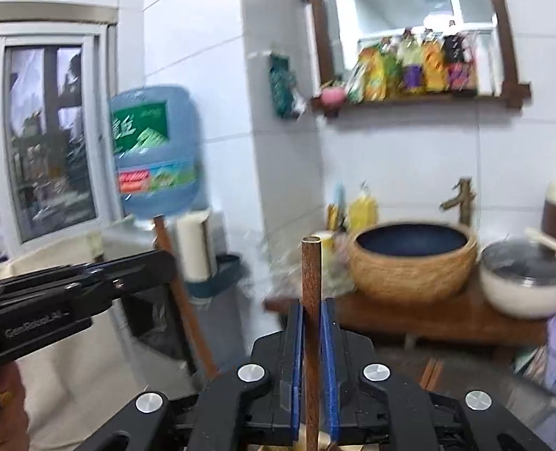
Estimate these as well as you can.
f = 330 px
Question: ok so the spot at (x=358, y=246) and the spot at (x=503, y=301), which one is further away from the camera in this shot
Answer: the spot at (x=358, y=246)

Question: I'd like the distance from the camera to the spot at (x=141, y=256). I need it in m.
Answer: about 0.164 m

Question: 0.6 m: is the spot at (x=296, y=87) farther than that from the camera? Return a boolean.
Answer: true

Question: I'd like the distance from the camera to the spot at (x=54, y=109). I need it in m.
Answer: about 0.918 m

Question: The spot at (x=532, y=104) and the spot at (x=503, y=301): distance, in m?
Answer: about 0.658 m

